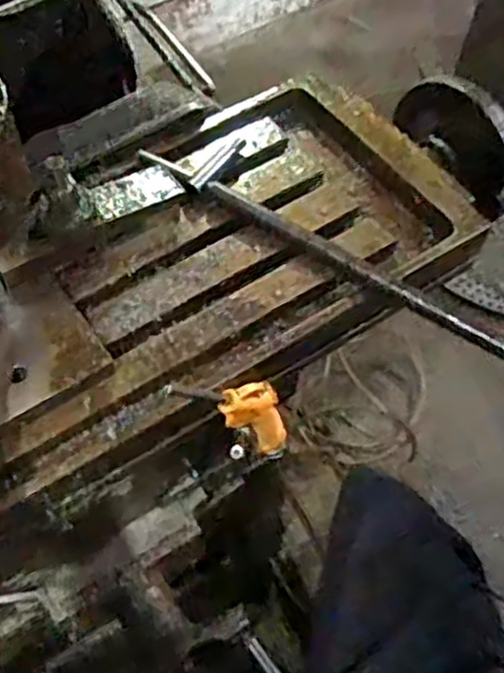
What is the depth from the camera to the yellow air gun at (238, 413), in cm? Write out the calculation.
Opposite edges: (169, 384), (280, 454)
Actual span across the view ≈ 10.3 cm
Span in pixels = √((280 − 169)² + (454 − 384)²) = 131 px
Focal length ≈ 730 px
Distance from the camera = focal length × actual span ÷ span in pixels = 730 × 10.3 ÷ 131 = 57.4 cm
